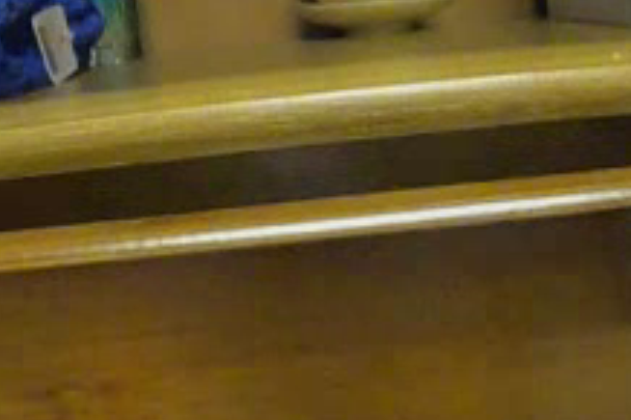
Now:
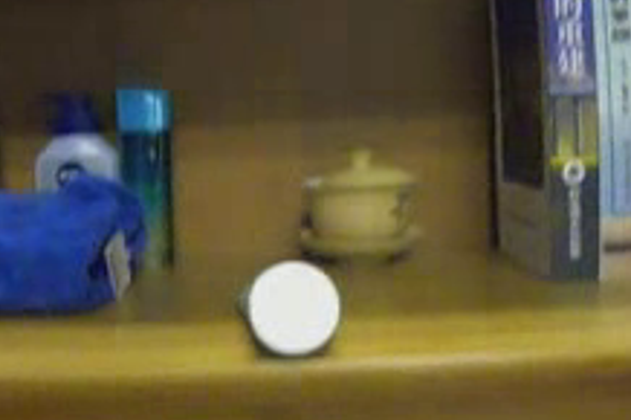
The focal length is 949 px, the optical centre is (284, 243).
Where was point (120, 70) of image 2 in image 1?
out of view
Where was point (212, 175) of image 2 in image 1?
out of view
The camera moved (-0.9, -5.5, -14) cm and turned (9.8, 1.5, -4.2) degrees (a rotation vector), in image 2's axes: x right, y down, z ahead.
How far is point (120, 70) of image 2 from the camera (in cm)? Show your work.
Match in image 1: out of view, so can't triangulate
Estimated depth ≈ 75.6 cm
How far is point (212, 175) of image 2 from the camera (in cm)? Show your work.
Match in image 1: out of view, so can't triangulate
Estimated depth ≈ 76.7 cm
